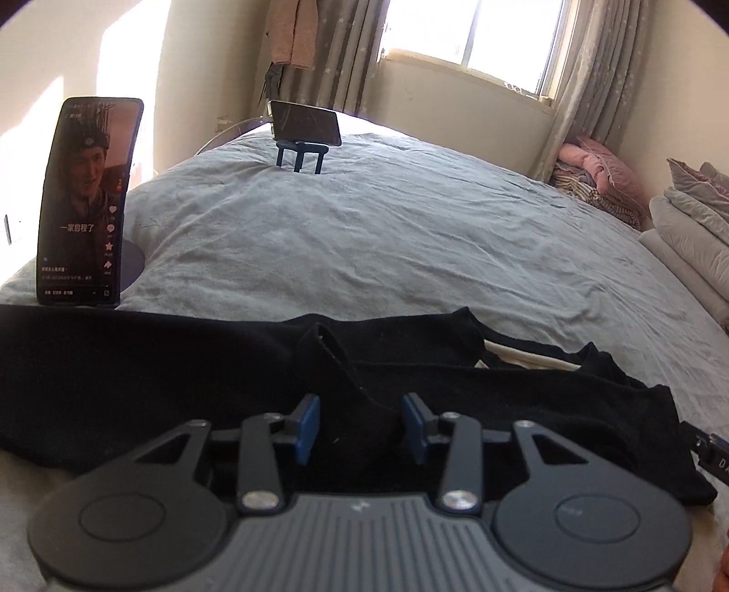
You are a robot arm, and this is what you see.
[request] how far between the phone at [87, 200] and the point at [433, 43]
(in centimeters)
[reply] That's roughly 249.4 centimeters.
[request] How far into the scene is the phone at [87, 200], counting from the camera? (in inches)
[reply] Roughly 7.1 inches from the viewpoint.
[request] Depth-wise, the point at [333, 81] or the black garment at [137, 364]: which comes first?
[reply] Going with the black garment at [137, 364].
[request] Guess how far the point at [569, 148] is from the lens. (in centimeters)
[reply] It's 174.7 centimeters away.
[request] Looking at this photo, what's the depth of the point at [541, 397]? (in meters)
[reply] Around 0.213 meters.
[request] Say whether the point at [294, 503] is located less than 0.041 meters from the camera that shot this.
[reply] No.
